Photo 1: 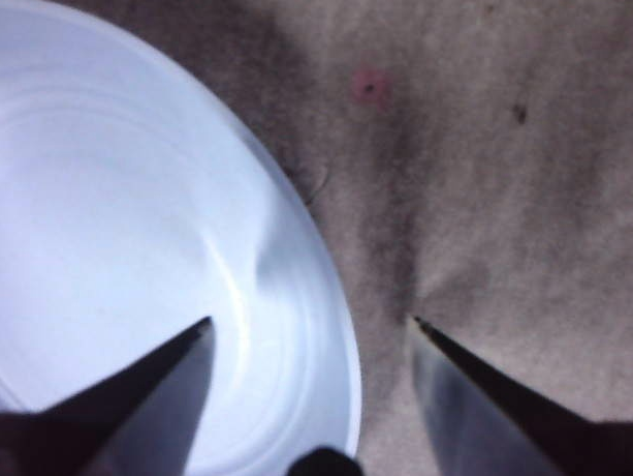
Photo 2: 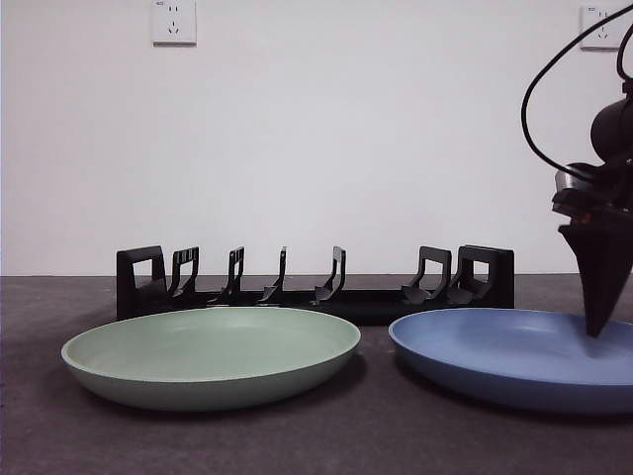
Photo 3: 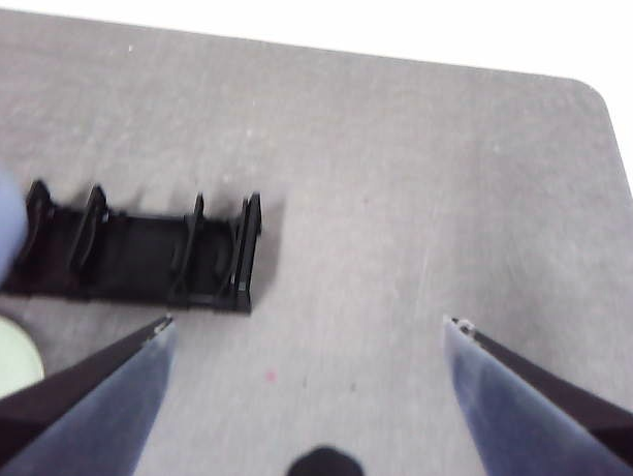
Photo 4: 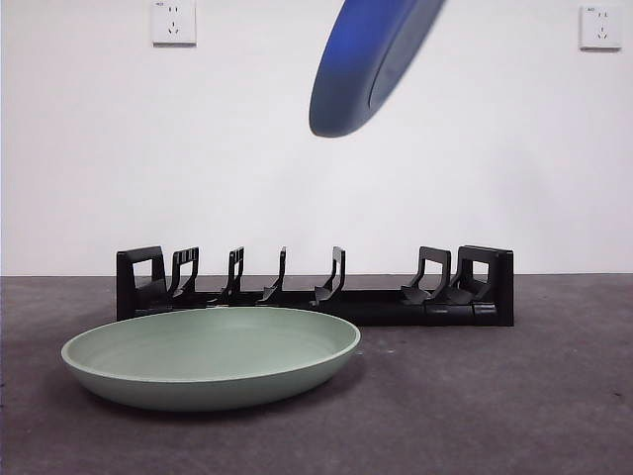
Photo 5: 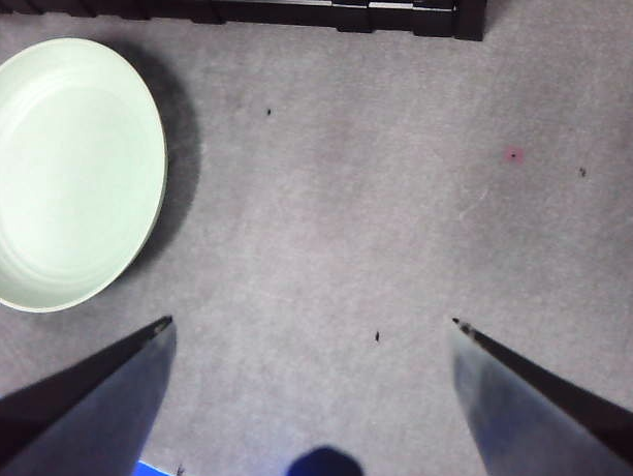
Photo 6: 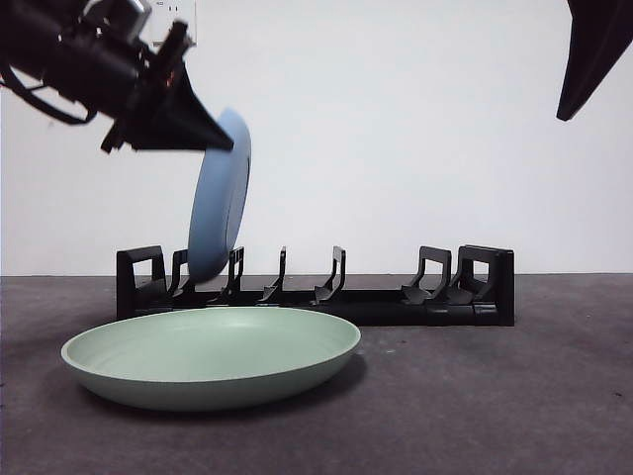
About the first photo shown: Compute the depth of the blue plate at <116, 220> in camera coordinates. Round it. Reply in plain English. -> Estimated at 16cm.
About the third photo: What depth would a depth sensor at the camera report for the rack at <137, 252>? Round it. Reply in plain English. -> Close to 54cm.
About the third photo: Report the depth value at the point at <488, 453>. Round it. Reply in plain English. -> 11cm from the camera.
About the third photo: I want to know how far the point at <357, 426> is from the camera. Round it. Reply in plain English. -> Maybe 48cm.
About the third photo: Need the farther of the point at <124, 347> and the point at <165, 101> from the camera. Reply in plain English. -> My answer is the point at <165, 101>.
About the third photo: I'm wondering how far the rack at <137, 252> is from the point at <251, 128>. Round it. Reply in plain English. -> 24cm or so.
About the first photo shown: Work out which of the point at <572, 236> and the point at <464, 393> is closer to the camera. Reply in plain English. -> The point at <464, 393>, I think.
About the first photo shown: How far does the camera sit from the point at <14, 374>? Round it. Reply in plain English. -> 20cm, roughly.
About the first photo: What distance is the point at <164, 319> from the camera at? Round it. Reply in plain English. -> It's roughly 17cm from the lens.
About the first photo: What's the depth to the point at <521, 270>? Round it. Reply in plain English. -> Its depth is about 13cm.
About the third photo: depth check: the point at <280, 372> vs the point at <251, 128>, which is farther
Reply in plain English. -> The point at <251, 128>, by depth.
